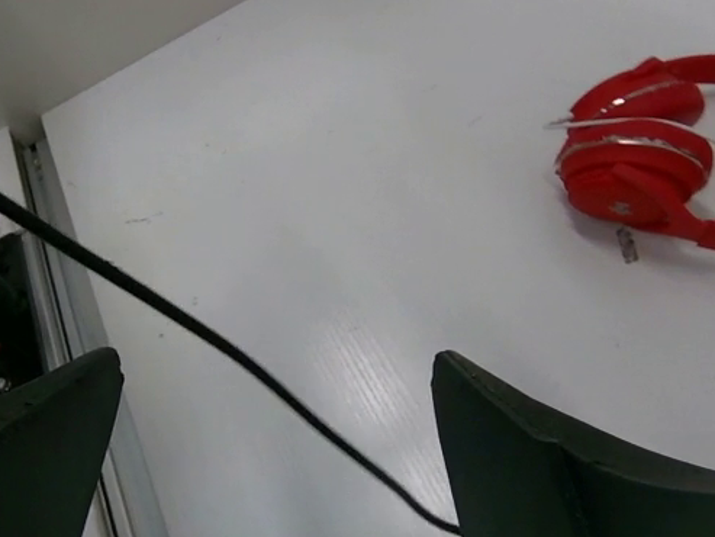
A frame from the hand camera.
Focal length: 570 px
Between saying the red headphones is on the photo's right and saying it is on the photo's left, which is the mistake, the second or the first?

The second.

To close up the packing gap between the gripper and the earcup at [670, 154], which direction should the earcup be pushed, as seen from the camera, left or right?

Left.

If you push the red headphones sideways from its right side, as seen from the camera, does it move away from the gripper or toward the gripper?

Toward the gripper.

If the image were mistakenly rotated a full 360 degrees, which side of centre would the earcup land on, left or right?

Right.

